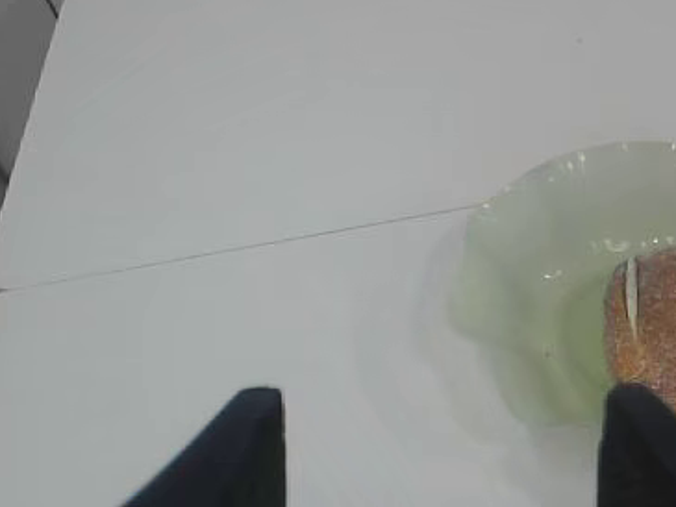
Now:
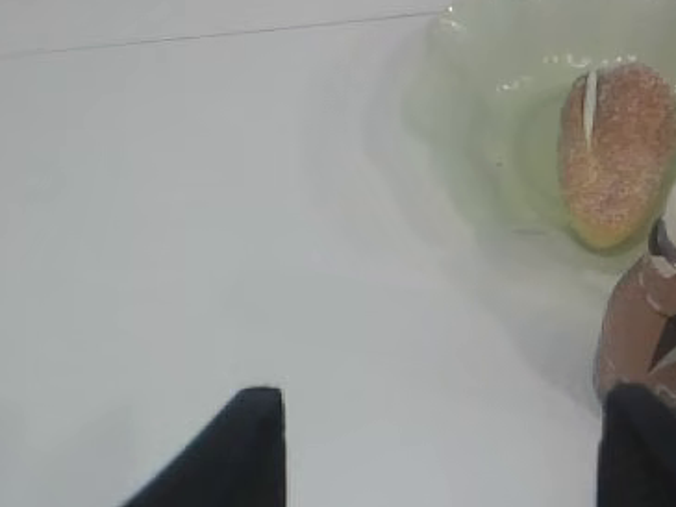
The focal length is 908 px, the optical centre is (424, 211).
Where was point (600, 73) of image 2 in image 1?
[639, 259]
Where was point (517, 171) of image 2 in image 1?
[566, 360]
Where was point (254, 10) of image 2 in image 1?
[301, 216]
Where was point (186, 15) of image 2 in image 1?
[237, 227]
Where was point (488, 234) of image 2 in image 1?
[542, 428]
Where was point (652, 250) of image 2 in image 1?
out of view
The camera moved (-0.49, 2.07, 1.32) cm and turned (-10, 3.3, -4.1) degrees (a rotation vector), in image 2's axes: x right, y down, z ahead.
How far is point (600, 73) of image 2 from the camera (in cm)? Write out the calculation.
In image 1: (639, 259)
Lens distortion: small
With the camera's turn undone = (639, 259) rotated by (10, -3.3, 4.1) degrees = (587, 114)
Parallax in y = 114 - 73 = 41 px
Pixels from centre = 114 - 211 = -97 px
Depth = (focal length × move down - pixels from centre × move ahead) / parallax = (908 × 2.07 - (-97) × 1.32) / 41 = (1879.56 - (-128.04)) / 41 = 2007.6 / 41 = 49.0 cm
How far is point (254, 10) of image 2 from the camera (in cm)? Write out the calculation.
In image 1: (301, 216)
Lens distortion: small
With the camera's turn undone = (301, 216) rotated by (10, -3.3, 4.1) degrees = (251, 44)
Parallax in y = 44 - 10 = 34 px
Pixels from centre = 44 - 211 = -167 px
Depth = (focal length × move down - pixels from centre × move ahead) / parallax = (908 × 2.07 - (-167) × 1.32) / 34 = (1879.56 - (-220.44)) / 34 = 2100 / 34 = 61.8 cm
